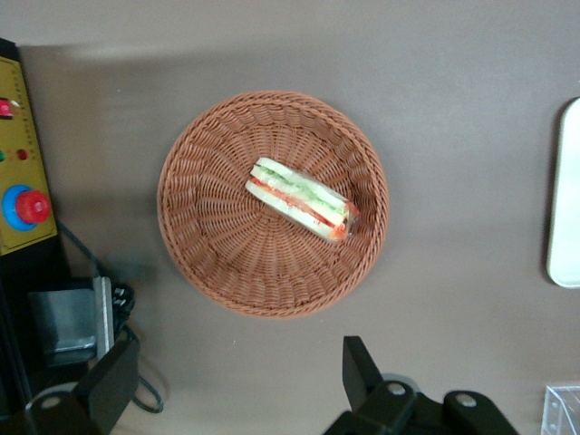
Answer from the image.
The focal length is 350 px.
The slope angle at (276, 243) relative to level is 3 degrees.
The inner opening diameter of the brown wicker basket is 27.4cm.
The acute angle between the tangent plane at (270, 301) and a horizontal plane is 57 degrees.
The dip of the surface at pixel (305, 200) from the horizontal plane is 44 degrees.
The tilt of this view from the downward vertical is 13 degrees.
